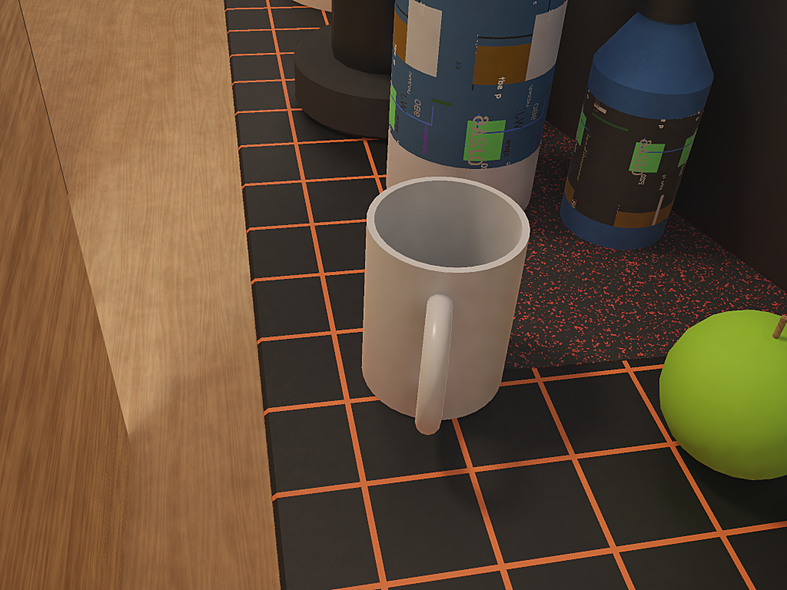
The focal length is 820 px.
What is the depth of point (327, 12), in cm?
69.3
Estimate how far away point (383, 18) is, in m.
0.507
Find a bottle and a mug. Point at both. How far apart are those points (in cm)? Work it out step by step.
Bottle: at (637, 127), depth ≈ 41.0 cm
Mug: at (440, 294), depth ≈ 31.1 cm
Gap across the image ≈ 13.4 cm
Depth gap = 41.0 - 31.1 = 9.9 cm
Distance = √(gap across the image² + depth gap²) = √(13.4² + 9.9²) = 16.7 cm
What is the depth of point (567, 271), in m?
0.441
